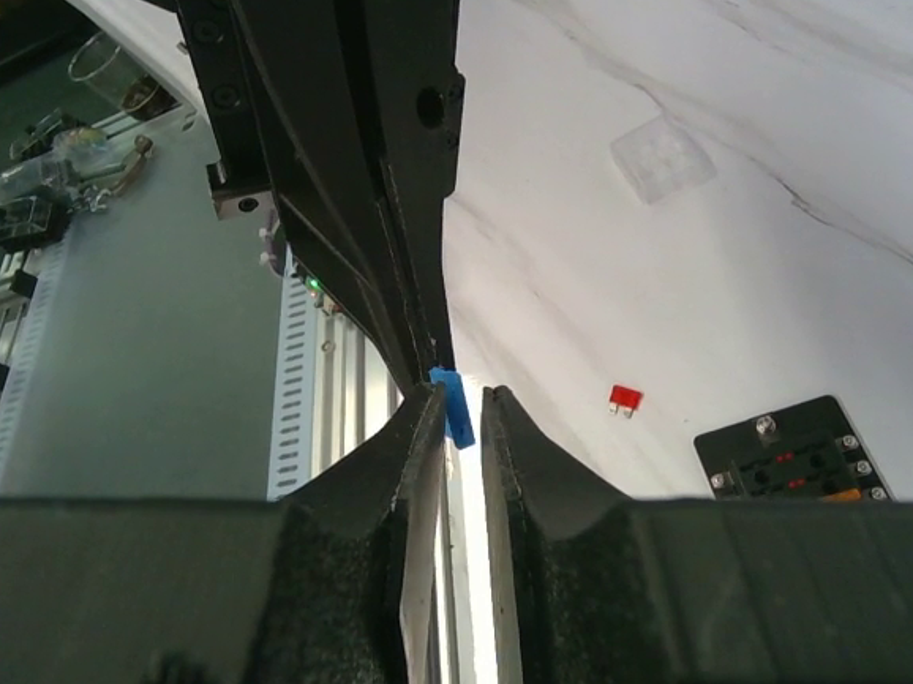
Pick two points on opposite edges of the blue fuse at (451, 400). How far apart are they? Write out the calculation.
True span ≈ 2.0 cm
Opposite edges: (443, 369), (465, 448)
Span in pixels = √((465 - 443)² + (448 - 369)²) = 82 px
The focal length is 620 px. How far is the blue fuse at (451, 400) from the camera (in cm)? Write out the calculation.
Depth = focal length · true span / span in pixels = 620 · 2.0 / 82 = 15.1 cm
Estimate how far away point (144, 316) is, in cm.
67.1
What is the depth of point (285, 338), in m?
0.57
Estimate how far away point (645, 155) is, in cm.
50.2
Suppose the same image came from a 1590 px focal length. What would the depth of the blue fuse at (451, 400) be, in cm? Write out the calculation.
Depth = focal length · true span / span in pixels = 1590 · 2.0 / 82 = 38.8 cm
